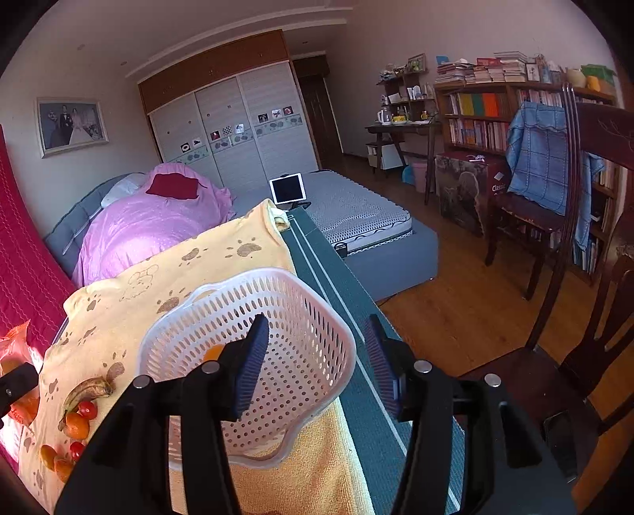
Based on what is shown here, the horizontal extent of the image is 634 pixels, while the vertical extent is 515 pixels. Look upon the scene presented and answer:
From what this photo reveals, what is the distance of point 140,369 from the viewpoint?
153 millimetres

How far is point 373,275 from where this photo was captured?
117.5 cm

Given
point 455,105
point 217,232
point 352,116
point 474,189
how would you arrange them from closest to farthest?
point 217,232
point 474,189
point 455,105
point 352,116

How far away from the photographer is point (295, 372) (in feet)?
0.684

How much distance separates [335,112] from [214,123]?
2.797 metres

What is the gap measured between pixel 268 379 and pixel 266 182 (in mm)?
3744

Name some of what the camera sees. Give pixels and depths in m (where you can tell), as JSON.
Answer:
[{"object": "yellow paw-print towel", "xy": [222, 258], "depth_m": 0.408}, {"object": "spotted banana", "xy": [88, 390]}]

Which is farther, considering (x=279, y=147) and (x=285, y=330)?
(x=279, y=147)

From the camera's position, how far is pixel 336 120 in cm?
476.4

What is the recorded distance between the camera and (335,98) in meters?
4.270

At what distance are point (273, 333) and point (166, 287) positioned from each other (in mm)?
259

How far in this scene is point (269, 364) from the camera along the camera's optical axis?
0.726 feet

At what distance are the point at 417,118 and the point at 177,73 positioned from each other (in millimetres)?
3500

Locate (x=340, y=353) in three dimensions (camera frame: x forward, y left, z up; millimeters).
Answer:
(158, -18, -64)

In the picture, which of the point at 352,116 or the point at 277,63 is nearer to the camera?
the point at 277,63

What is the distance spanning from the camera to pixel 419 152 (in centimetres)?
256.5

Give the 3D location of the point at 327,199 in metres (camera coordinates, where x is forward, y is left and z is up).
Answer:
(1.582, -0.092, 0.403)

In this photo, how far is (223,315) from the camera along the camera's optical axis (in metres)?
0.235
